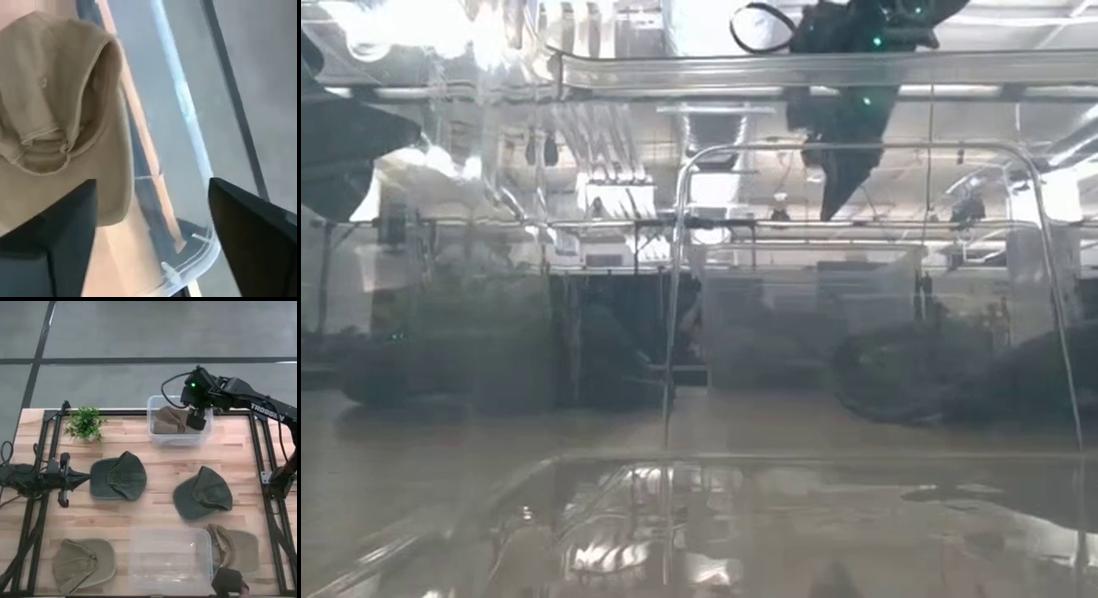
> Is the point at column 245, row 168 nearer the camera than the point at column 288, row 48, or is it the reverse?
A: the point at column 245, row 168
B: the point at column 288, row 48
A
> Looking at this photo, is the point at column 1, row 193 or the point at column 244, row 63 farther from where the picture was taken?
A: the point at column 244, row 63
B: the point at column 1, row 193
A
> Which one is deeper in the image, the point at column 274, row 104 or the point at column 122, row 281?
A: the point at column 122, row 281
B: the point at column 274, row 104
B
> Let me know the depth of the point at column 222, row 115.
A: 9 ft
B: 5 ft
B
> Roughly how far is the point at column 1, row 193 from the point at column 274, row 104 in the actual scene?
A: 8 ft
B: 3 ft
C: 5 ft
C
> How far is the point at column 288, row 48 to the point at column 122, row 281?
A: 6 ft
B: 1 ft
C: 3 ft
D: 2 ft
A
